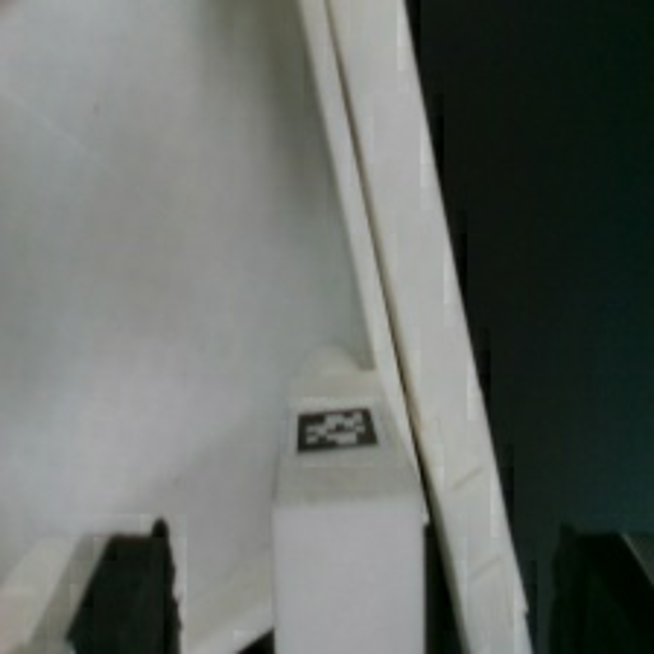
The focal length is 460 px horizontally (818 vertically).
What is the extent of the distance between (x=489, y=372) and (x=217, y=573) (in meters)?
0.118

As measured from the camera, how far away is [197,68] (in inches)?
6.48

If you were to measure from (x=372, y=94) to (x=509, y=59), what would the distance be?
0.061 m

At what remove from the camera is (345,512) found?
0.092 metres

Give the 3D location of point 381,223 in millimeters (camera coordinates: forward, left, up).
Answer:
(149, -16, 18)

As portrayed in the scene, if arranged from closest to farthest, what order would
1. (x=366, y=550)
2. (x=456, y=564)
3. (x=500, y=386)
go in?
(x=366, y=550) → (x=456, y=564) → (x=500, y=386)

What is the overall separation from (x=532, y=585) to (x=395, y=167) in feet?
0.392

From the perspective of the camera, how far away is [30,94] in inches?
6.37

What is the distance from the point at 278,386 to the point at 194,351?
1.30 inches

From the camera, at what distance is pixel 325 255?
175 millimetres

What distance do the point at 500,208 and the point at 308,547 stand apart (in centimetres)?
12.0

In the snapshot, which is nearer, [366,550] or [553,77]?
[366,550]

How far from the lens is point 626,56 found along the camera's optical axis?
0.174 metres

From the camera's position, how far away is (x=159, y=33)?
0.533 ft

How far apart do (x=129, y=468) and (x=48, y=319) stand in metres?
0.043

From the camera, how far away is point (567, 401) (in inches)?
7.35

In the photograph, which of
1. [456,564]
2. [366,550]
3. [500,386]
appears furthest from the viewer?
[500,386]

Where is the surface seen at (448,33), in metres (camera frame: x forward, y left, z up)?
(0.168, -0.042, 0.059)

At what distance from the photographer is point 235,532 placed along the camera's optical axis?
184 mm

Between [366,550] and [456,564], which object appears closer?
[366,550]

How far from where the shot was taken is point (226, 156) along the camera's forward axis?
0.552ft

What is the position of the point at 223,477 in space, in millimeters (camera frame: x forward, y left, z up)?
(182, 43, -34)
